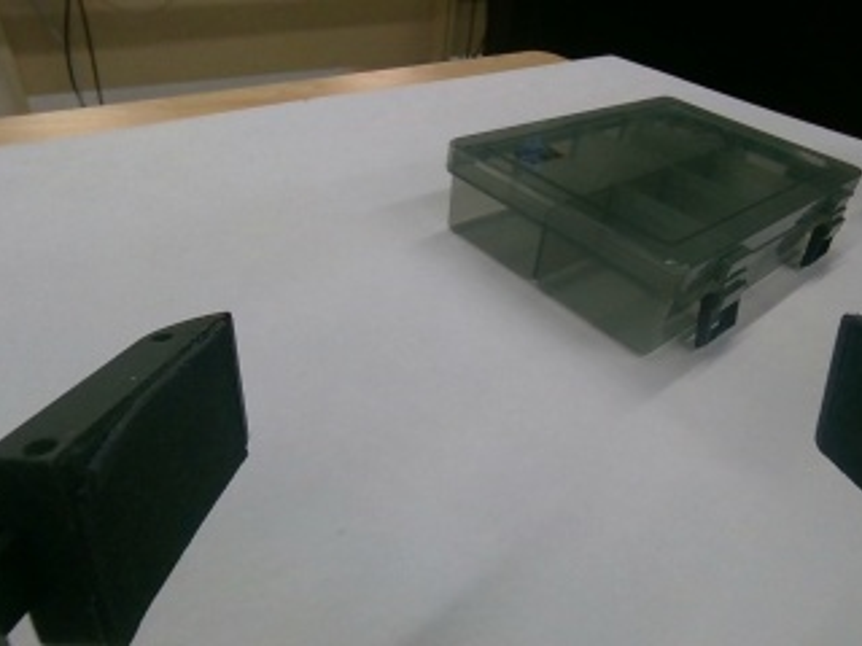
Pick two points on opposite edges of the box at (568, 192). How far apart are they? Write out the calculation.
Actual size ≈ 17.1 cm
Edge pixels: (449, 147), (772, 269)
Apparent size = sqrt((772 - 449)^2 + (269 - 147)^2) = 345 px
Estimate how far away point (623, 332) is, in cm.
24.4
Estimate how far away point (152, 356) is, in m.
0.075
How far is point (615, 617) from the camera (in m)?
0.155
